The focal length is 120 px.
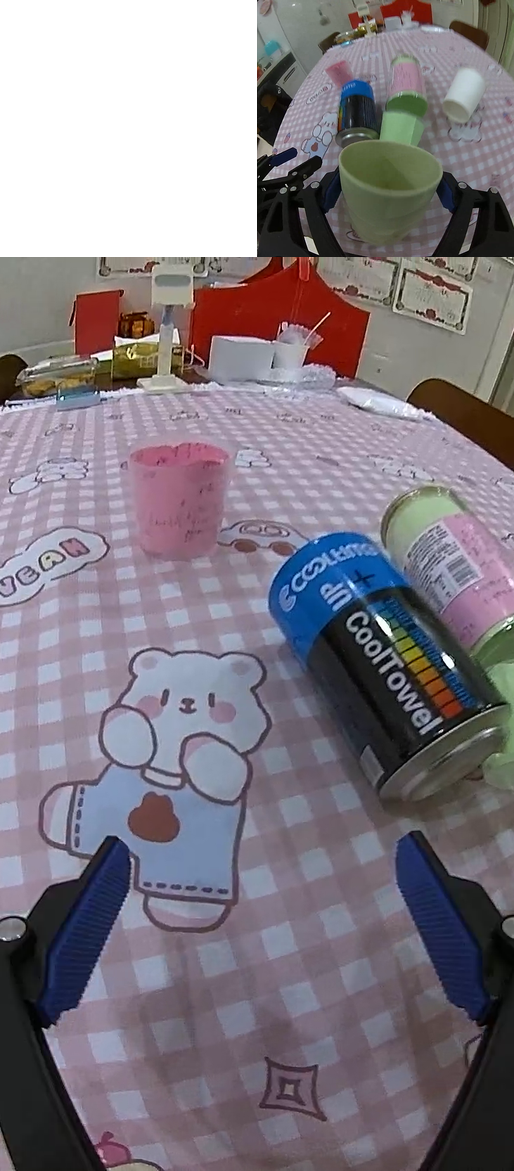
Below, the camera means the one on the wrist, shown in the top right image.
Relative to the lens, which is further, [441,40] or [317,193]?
[441,40]

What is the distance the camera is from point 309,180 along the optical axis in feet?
0.609

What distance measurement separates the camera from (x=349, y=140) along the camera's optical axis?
0.156m

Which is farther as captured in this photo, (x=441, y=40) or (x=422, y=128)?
(x=441, y=40)

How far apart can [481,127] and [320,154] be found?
0.313 metres

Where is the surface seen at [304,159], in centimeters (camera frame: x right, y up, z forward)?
(-17.1, -6.5, 21.2)

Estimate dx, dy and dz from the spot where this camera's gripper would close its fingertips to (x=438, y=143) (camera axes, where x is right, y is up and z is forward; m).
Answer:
(0.081, 0.013, 0.053)

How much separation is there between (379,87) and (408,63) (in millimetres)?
98

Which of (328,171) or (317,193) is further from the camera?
(328,171)

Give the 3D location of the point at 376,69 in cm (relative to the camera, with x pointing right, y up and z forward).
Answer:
(-2.6, 17.6, 33.3)

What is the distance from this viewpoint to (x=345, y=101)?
0.580ft

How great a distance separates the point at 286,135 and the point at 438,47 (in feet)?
1.987

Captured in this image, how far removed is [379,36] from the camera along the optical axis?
0.552 metres

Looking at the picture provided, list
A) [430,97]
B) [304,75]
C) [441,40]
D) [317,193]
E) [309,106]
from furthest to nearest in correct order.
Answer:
[304,75] > [441,40] > [309,106] > [430,97] > [317,193]

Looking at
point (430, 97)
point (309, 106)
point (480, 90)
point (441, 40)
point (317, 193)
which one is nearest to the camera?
point (317, 193)

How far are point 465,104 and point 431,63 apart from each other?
0.220m

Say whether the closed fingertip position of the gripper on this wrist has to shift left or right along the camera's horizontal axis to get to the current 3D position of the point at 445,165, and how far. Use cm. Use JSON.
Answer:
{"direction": "right", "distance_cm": 8.6}

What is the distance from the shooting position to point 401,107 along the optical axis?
18.1 cm

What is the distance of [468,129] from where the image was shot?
182 mm

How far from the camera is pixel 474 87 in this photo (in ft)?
0.510

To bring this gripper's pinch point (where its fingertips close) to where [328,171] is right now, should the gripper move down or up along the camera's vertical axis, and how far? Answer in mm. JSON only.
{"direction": "down", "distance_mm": 38}

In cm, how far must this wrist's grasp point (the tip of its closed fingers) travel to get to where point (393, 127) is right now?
4.3

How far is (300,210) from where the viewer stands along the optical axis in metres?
0.152

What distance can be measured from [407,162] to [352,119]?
0.089m

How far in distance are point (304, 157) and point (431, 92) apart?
0.310 m

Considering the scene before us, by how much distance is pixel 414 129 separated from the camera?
0.145 meters

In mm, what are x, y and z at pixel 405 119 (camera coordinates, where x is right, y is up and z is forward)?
(24, 11, 147)
